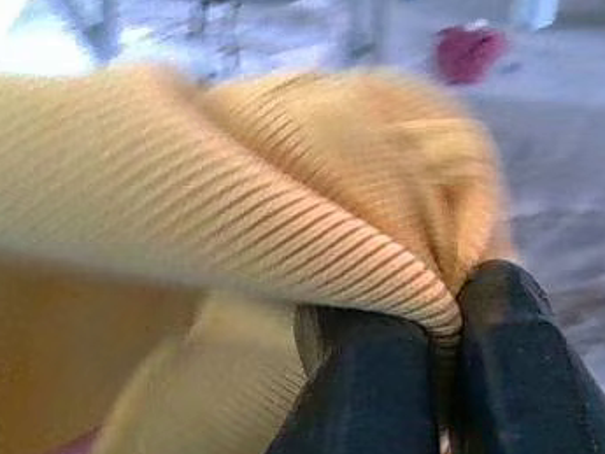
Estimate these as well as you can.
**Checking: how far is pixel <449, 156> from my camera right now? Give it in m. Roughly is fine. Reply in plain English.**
Relative to the camera, pixel <449, 156> sits at a depth of 0.09 m.

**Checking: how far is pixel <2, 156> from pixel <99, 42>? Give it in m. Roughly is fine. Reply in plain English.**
Between pixel <2, 156> and pixel <99, 42>, the distance is 0.93 m.

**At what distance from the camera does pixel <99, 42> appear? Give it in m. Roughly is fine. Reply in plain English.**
As far as I can tell, pixel <99, 42> is 0.94 m from the camera.

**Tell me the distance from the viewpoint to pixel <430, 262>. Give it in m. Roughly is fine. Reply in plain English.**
The depth of pixel <430, 262> is 0.08 m.

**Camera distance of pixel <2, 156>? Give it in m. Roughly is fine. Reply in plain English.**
The z-distance from the camera to pixel <2, 156> is 0.07 m.

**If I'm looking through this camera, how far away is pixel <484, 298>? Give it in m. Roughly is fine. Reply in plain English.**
The z-distance from the camera to pixel <484, 298> is 0.08 m.

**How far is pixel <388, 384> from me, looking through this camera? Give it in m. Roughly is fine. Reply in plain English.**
Looking through the camera, pixel <388, 384> is about 0.06 m away.

